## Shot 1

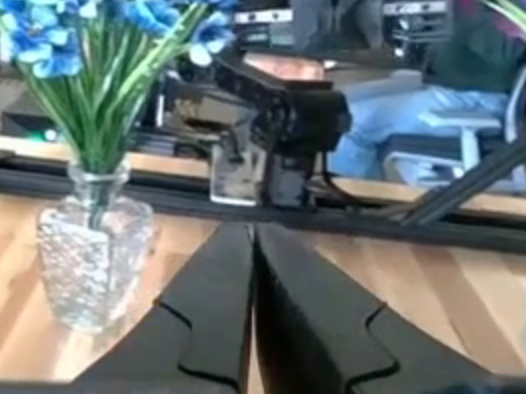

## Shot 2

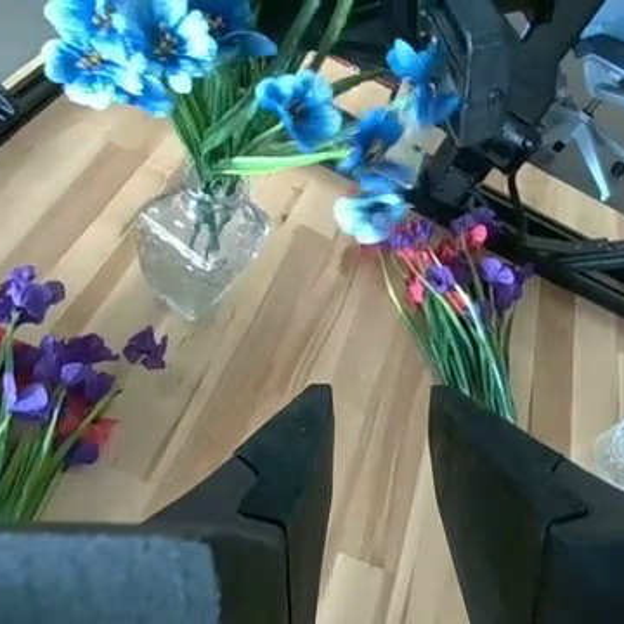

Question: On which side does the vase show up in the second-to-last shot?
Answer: left

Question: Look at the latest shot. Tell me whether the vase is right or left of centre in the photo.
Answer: left

